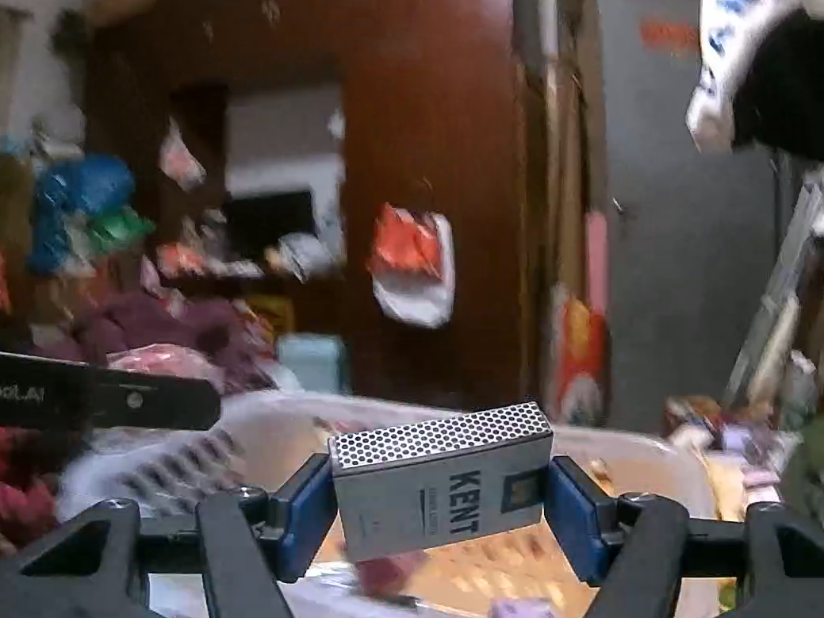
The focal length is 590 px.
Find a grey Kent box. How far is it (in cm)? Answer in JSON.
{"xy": [438, 485], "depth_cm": 12.8}
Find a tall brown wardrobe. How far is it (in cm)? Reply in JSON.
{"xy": [434, 132], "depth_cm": 236.4}
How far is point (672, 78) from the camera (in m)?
2.285
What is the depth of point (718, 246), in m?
2.360
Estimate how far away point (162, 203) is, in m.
2.958
